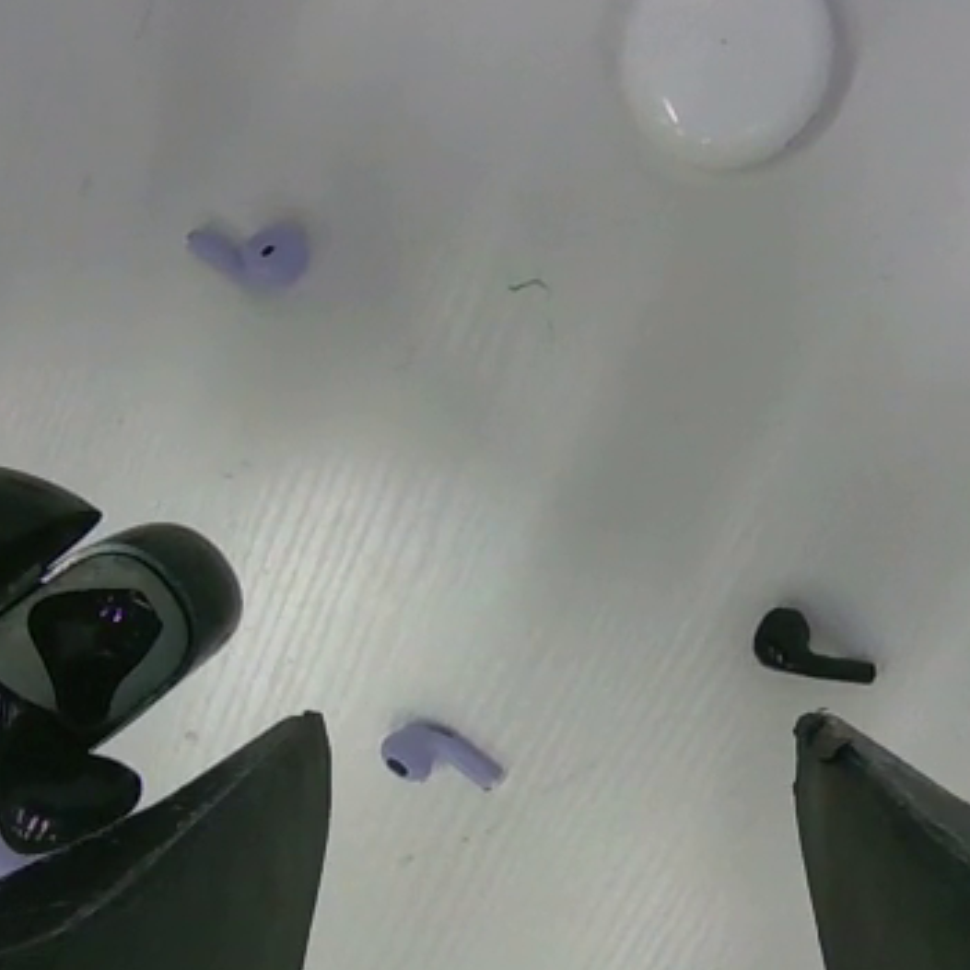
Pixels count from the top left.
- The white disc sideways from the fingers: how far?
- 0.037 metres right
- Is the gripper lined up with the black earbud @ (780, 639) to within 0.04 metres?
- no
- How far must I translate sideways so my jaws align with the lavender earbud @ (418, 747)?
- 0.040 metres left
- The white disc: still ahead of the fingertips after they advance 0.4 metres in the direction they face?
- no
